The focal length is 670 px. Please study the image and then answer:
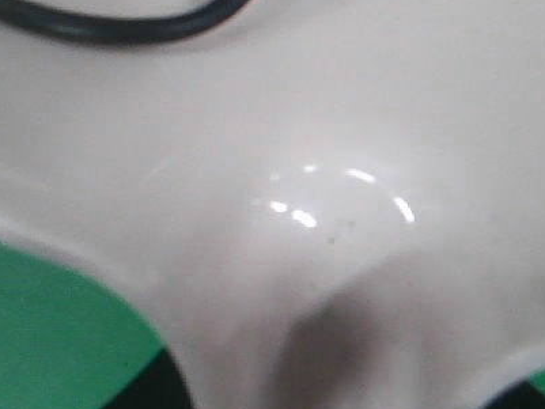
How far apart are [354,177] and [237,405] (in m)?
0.042

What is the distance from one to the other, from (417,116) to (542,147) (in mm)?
21

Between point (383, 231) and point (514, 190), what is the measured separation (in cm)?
2.2

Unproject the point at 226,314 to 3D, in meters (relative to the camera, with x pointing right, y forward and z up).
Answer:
(-0.007, 0.098, -0.016)

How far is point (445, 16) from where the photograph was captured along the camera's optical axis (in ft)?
0.392

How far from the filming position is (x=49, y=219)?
11.2cm

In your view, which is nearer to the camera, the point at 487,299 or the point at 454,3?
the point at 487,299

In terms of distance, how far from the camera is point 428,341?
96 millimetres

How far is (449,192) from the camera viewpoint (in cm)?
10.7

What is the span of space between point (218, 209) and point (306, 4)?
0.043 meters

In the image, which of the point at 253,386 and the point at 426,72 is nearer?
the point at 253,386

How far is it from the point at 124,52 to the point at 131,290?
0.127 ft

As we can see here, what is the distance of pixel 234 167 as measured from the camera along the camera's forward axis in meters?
0.109

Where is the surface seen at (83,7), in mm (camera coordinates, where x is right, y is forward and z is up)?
(-32, 113, 33)

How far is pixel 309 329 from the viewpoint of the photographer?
9.7cm

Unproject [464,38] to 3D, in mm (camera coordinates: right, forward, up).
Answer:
(35, 118, 30)

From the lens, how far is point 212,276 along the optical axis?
0.329ft

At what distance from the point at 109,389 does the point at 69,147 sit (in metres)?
0.155

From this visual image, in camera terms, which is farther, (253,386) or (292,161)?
(292,161)

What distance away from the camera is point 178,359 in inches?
3.69

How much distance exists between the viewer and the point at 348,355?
9.4 cm
